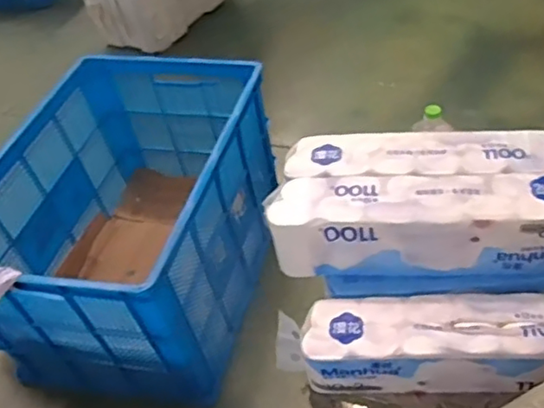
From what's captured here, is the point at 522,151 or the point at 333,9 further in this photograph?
the point at 333,9

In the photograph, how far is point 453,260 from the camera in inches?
36.78

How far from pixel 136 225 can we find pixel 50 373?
53.7 cm

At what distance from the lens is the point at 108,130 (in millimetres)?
1993

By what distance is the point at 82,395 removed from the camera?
166.8 centimetres

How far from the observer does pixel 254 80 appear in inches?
64.95

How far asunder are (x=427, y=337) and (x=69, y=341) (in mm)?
906

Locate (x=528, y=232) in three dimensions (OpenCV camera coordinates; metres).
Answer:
(0.385, 0.042, 0.872)

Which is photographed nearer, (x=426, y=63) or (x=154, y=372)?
(x=154, y=372)

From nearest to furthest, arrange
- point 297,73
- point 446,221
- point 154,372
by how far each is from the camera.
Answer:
point 446,221 → point 154,372 → point 297,73

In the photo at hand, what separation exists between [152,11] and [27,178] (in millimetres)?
1178

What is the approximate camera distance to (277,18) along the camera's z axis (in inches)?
109.19

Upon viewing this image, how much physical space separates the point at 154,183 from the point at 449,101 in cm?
127.5

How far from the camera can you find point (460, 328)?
0.888 metres

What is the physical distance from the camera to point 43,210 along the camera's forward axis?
173.6 cm

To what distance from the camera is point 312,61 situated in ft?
8.638

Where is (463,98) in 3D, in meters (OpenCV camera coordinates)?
(0.813, -0.449, 2.510)

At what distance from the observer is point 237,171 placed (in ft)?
5.234

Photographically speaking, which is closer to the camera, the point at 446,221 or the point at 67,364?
the point at 446,221

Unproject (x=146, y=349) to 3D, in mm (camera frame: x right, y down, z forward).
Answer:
(-272, 321, 1384)

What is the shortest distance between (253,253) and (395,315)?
2.679ft

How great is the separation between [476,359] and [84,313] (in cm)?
82.6

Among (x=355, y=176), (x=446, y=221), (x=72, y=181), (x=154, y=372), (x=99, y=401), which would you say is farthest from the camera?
(x=72, y=181)
